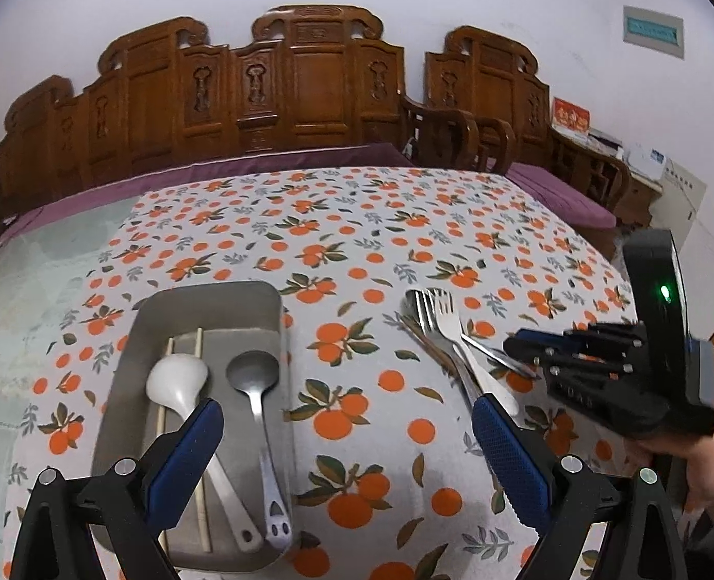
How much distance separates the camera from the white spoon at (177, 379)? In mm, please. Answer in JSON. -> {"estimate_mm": 195}
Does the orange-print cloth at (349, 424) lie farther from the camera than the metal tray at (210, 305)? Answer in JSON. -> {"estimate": false}
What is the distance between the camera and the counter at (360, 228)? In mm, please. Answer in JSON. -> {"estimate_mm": 431}
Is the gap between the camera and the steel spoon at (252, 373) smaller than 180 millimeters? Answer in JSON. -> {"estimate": false}
